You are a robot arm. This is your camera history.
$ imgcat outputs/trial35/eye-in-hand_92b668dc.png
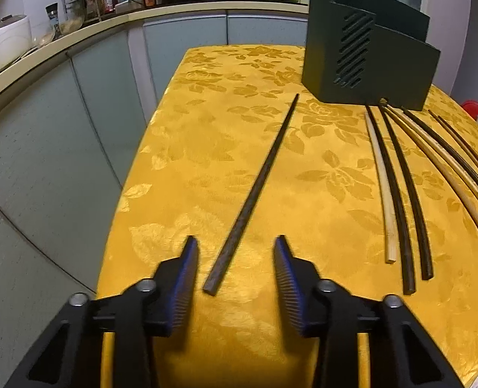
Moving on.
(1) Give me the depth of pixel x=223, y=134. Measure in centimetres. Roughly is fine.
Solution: 20 cm
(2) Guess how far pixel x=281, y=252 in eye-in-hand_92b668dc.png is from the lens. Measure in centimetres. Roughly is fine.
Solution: 11 cm
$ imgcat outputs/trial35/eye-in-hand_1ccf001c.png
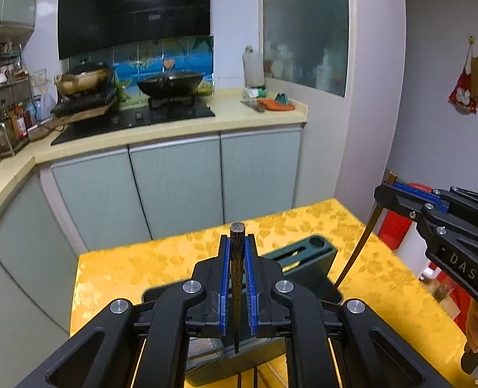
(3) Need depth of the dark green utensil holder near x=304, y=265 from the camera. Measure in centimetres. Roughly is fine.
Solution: 22 cm
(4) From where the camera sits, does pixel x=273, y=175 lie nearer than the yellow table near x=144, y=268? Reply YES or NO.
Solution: NO
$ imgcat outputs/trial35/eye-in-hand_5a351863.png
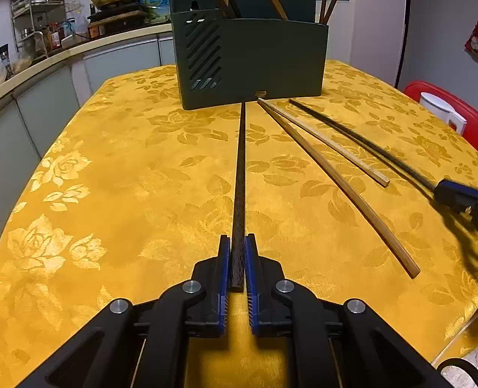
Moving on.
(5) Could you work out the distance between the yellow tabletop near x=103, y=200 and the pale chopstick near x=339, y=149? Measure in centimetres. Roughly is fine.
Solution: 21 cm
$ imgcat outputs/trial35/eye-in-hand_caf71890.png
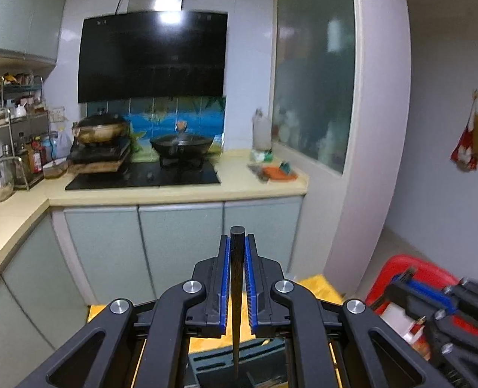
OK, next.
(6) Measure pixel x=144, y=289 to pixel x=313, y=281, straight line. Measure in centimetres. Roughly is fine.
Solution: 87 cm
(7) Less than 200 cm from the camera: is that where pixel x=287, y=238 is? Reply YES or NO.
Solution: YES
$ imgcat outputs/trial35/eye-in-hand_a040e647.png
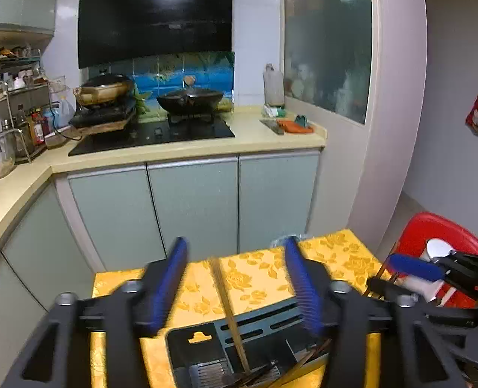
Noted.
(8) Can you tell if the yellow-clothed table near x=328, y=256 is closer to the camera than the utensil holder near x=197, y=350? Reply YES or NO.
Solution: NO
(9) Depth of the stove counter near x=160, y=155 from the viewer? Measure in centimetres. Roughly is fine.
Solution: 82 cm
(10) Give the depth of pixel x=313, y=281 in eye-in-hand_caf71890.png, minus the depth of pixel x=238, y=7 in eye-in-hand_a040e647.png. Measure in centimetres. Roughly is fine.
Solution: -40 cm
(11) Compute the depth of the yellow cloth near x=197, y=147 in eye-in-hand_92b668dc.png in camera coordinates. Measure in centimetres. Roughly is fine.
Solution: 19 cm
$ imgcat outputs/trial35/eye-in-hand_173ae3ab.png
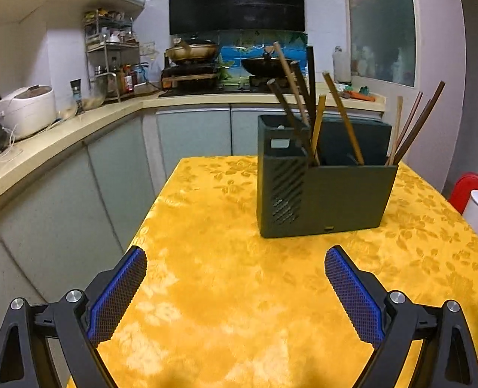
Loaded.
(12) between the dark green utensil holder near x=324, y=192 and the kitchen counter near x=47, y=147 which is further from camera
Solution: the kitchen counter
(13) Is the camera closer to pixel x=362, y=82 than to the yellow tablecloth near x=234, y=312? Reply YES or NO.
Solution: NO
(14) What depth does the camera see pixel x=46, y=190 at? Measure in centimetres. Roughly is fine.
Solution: 46 cm
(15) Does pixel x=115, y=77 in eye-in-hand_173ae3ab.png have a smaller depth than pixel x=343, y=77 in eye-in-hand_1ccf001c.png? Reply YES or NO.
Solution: NO
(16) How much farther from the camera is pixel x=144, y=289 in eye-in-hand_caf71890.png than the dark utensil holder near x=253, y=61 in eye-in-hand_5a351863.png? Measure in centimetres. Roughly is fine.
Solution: 81 cm
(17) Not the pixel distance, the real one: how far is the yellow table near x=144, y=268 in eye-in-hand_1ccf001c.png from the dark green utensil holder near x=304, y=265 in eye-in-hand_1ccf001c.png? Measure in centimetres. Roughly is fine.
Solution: 32 cm
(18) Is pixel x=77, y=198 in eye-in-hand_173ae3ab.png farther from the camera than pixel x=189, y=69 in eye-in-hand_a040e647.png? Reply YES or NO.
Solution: NO
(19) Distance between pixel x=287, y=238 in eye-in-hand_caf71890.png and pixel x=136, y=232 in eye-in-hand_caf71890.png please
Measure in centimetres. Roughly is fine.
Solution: 73 cm
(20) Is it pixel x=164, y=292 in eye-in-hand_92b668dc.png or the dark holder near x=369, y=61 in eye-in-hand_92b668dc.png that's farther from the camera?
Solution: the dark holder near x=369, y=61 in eye-in-hand_92b668dc.png
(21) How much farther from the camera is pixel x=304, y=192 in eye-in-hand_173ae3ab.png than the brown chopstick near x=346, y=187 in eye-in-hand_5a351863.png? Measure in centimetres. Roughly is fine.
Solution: 13 cm
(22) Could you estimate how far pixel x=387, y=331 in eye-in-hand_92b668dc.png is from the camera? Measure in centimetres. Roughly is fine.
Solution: 5 cm
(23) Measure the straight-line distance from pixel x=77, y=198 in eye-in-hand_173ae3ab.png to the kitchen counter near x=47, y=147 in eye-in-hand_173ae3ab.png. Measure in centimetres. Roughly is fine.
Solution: 21 cm
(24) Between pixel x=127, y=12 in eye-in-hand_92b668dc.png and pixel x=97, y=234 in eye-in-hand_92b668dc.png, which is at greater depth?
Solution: pixel x=127, y=12 in eye-in-hand_92b668dc.png
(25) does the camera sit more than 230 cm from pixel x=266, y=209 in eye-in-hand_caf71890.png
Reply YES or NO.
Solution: NO
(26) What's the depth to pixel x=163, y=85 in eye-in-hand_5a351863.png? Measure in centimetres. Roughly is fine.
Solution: 36 cm
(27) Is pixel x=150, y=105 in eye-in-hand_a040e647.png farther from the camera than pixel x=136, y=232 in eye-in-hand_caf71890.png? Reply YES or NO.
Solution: YES
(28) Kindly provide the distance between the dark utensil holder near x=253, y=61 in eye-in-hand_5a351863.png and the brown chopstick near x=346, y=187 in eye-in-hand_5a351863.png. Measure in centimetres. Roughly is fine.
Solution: 19 cm
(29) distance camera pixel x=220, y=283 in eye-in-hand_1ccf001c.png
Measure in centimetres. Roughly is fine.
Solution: 8 cm
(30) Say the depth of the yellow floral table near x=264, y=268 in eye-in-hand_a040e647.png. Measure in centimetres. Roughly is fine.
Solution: 49 cm
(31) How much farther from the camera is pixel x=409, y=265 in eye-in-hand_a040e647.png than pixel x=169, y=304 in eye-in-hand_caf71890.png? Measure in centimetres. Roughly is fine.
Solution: 9 cm
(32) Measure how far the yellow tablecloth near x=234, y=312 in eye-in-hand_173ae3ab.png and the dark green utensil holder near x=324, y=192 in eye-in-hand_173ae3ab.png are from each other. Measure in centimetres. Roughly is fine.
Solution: 19 cm
